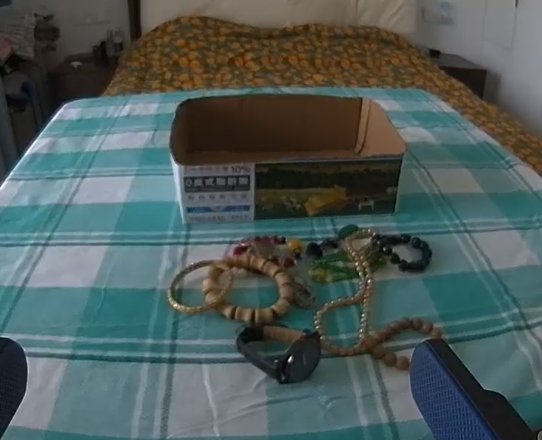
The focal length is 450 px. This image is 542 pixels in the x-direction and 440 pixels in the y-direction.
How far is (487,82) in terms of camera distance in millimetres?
2919

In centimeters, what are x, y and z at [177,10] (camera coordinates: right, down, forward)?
(-51.5, -120.7, 238.8)

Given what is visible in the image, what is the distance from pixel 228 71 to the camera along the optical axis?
85.57 inches

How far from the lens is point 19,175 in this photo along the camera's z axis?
0.647 metres

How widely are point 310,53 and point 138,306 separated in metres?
2.172

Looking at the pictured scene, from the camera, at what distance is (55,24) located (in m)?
2.447

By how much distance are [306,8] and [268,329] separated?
2.473 metres

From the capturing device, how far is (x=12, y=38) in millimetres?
2059

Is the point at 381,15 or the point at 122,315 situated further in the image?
the point at 381,15

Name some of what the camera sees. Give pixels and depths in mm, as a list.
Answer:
- box (287, 166): 525 mm

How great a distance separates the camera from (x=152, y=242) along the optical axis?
517mm

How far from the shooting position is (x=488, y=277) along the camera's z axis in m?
0.479

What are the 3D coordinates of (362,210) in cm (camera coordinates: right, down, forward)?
(11.7, -1.2, 57.4)

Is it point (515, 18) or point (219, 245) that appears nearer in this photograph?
point (219, 245)

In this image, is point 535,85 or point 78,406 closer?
point 78,406

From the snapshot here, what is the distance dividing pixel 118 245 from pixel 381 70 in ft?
6.960

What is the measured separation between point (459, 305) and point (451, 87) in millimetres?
1970

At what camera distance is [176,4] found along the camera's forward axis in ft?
7.800
